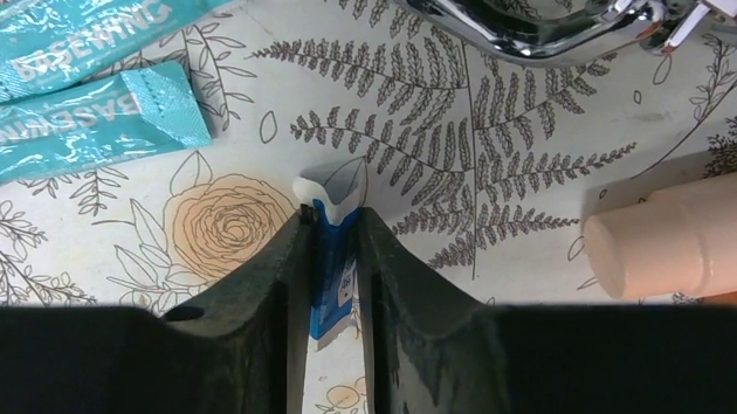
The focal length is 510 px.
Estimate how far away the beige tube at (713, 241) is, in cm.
13.7
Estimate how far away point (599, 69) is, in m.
0.137
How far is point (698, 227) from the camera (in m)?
0.132
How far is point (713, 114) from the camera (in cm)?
14.5
